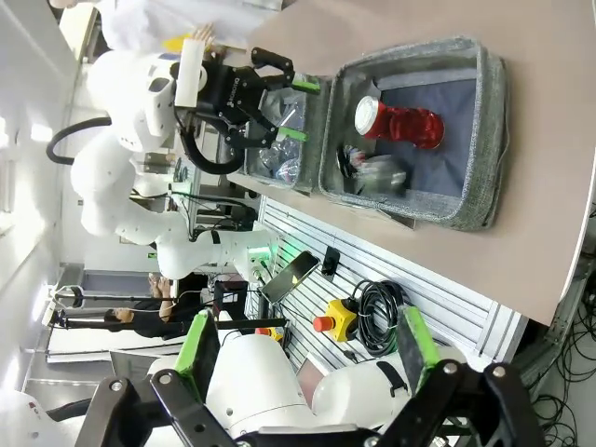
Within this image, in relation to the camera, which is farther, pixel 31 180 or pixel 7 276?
pixel 31 180

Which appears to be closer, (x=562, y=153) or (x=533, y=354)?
(x=562, y=153)

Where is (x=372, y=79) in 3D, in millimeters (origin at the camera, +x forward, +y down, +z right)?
(534, -259, 128)

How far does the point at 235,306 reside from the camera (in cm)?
241.3

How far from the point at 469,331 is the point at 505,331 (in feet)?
0.23

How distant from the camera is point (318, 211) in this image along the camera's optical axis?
0.71 meters

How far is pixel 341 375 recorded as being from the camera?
456 millimetres

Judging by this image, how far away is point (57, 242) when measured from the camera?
4314 mm

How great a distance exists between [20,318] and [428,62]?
426.7cm

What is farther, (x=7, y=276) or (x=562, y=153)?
(x=7, y=276)

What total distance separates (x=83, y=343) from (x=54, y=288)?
1.55 m

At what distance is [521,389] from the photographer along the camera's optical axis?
78 mm

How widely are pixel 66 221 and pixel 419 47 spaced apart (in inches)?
229.10

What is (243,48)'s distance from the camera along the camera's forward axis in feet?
4.03

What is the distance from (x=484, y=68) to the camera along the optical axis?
0.29 meters

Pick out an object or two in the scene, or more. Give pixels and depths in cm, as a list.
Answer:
- basket (488,141): 31.6 cm

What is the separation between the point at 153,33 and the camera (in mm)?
1050

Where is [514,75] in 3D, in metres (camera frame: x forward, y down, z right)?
(0.328, -0.191, 0.267)
